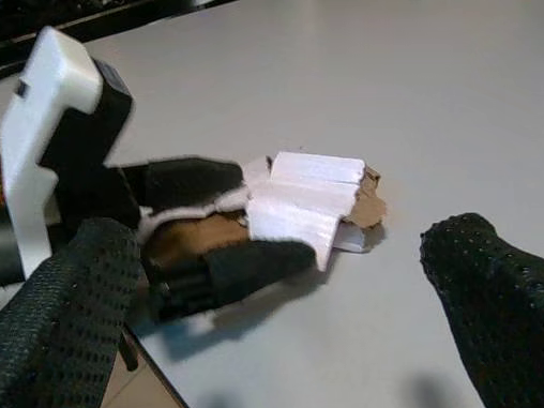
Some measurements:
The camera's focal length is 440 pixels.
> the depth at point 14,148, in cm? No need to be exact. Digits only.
14
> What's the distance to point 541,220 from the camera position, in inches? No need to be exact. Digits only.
9
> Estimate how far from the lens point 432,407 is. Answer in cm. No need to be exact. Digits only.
16
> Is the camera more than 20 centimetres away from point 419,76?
Yes.
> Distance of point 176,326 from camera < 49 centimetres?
Yes.
